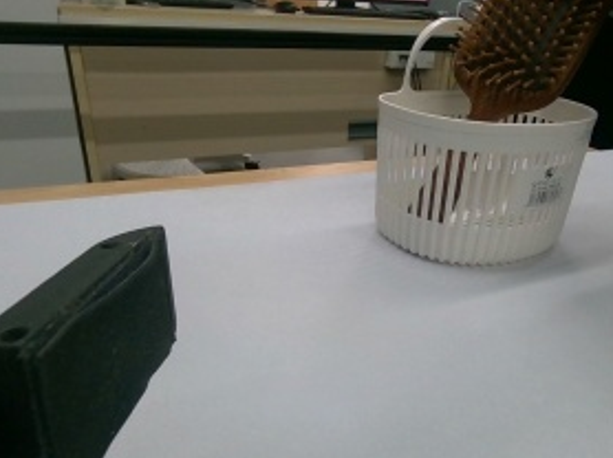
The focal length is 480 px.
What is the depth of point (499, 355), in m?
0.25
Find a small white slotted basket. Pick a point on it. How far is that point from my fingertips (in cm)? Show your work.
Where the fingertips would meet: pixel (392, 241), depth ≈ 11.2 cm
Small white slotted basket: pixel (477, 177), depth ≈ 29.9 cm
Forward = object depth − fingertip depth = 29.9 − 11.2 = 18.7 cm
Right of the fingertips ≈ 7.1 cm
Down from the fingertips ≈ -2.9 cm
Straight-line distance = √(forward² + right² + down²) = √(18.7² + 7.1² + (-2.9)²) = 20.2 cm
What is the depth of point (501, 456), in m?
0.19
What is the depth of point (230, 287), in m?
0.29
